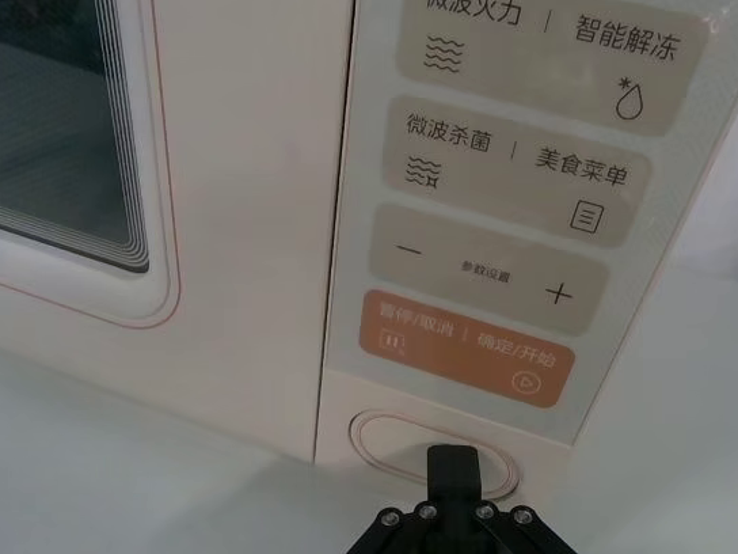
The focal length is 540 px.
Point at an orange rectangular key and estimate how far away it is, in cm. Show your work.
Pixel: (463, 365)
Edges: (361, 318), (566, 381)
Size in pixels = sqrt((566 - 361)**2 + (381 - 318)**2) = 214 px
Real size ~ 5.9 cm
Distance = focal length * real size / size in pixels = 540 * 5.9 / 214 = 14.9 cm
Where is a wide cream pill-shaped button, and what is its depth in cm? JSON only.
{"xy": [399, 440], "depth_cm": 17.2}
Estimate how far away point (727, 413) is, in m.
0.278
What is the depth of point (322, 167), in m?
0.131
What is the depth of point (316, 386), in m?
0.171
